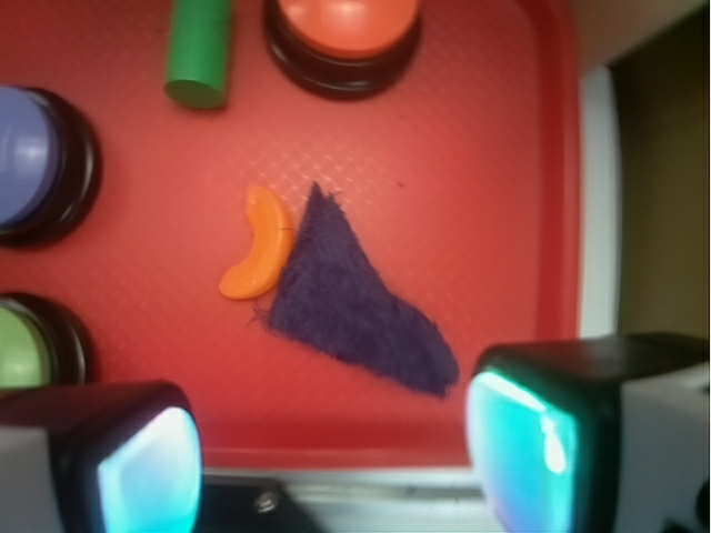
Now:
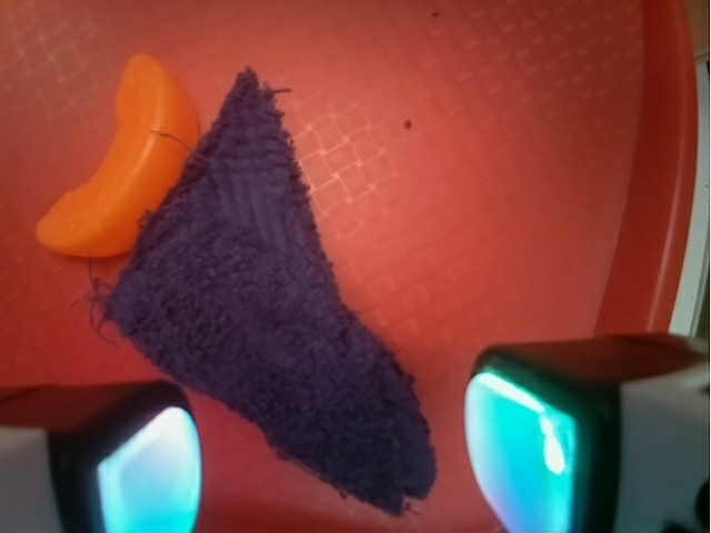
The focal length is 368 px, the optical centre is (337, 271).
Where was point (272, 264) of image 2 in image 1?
[351, 279]
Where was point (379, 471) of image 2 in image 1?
[429, 373]
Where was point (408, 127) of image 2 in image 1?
[401, 186]
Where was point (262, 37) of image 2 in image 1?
[312, 157]
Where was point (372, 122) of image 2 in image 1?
[381, 189]
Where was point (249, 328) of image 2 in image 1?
[347, 314]
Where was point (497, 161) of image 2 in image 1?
[455, 192]
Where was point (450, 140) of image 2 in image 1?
[426, 187]
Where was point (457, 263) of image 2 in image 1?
[445, 255]
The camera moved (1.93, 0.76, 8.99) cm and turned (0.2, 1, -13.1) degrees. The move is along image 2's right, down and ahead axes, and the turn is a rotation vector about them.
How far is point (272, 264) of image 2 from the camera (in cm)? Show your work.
In image 1: (351, 279)
Lens distortion: small
Corrected for the turn = (351, 279) rotated by (-0.2, -1, 13.1) degrees = (342, 283)
Parallax in x = 342 - 272 = 70 px
Pixels from centre = 342 - 337 = 5 px
Depth = (focal length * move right - pixels from centre * move ahead) / parallax = (368 * 1.93 - 5 * 8.99) / 70 = (710.24 - 44.95) / 70 = 665.29 / 70 = 9.5 cm
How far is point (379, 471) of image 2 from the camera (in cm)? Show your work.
In image 1: (429, 373)
Lens distortion: small
Corrected for the turn = (429, 373) rotated by (-0.2, -1, 13.1) degrees = (397, 391)
Parallax in y = 391 - 471 = -80 px
Pixels from centre = 391 - 271 = 120 px
Depth = (focal length * move down - pixels from centre * move ahead) / parallax = (368 * 0.76 - 120 * 8.99) / (-80) = (279.68 - 1078.8) / (-80) = -799.12 / (-80) = 10.0 cm
